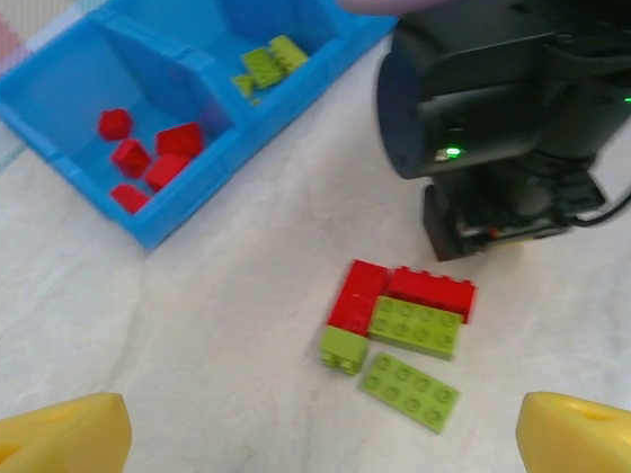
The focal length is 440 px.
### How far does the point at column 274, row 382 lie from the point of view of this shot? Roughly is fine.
Approximately 34 cm.

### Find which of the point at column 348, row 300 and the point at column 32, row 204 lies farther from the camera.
The point at column 32, row 204.

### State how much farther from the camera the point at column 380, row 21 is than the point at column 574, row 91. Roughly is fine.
Approximately 32 cm.

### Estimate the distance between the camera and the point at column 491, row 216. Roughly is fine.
Approximately 27 cm.

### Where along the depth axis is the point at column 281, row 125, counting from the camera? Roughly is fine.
Approximately 47 cm.

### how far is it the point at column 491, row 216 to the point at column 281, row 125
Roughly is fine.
Approximately 27 cm.

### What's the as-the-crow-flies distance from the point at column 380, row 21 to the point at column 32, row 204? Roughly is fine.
Approximately 45 cm.

